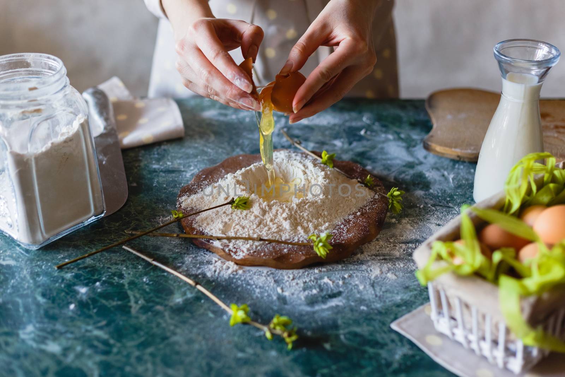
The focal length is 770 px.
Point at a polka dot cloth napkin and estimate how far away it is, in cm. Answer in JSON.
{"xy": [142, 116], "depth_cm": 115.8}
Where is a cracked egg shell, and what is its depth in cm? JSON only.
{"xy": [286, 90], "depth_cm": 90.0}
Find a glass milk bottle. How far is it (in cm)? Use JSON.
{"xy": [513, 112], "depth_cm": 87.8}
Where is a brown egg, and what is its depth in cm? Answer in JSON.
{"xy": [500, 238], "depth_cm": 72.9}
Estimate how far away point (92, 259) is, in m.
0.87
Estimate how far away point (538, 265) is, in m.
0.69
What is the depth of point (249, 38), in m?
0.94
